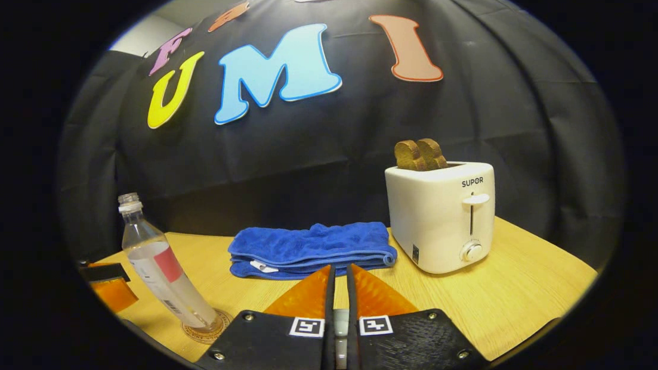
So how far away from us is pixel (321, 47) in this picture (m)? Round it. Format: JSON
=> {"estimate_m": 0.39}
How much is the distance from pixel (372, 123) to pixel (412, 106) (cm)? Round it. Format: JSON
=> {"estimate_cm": 12}
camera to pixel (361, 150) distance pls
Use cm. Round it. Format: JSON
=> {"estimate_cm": 42}
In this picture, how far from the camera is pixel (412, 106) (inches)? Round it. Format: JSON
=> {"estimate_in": 16}
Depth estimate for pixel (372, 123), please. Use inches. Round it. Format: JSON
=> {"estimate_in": 16}
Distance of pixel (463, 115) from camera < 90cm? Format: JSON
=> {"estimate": true}
